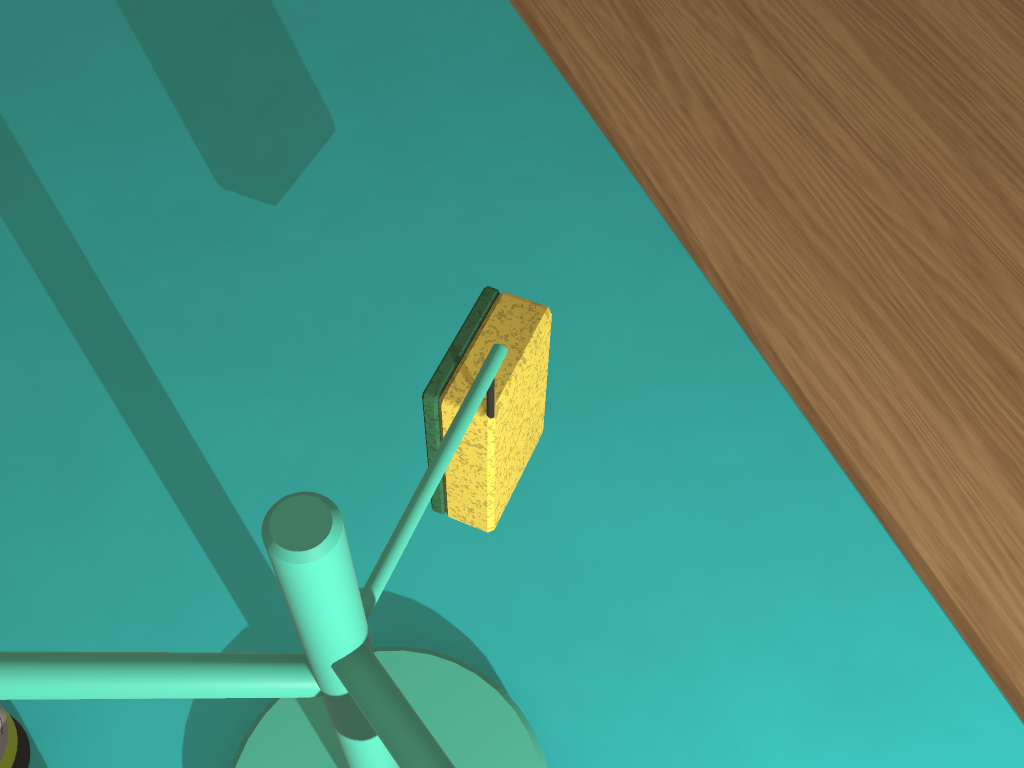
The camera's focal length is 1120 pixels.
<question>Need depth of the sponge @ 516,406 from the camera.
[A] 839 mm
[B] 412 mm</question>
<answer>B</answer>
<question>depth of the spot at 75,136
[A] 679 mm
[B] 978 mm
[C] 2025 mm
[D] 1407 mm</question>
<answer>A</answer>
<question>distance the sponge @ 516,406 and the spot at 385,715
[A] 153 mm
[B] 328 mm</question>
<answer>A</answer>
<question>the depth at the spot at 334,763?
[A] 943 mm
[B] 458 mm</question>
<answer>B</answer>
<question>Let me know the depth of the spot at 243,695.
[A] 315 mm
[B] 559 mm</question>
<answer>A</answer>
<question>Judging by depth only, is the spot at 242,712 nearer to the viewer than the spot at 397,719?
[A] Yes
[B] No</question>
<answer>B</answer>
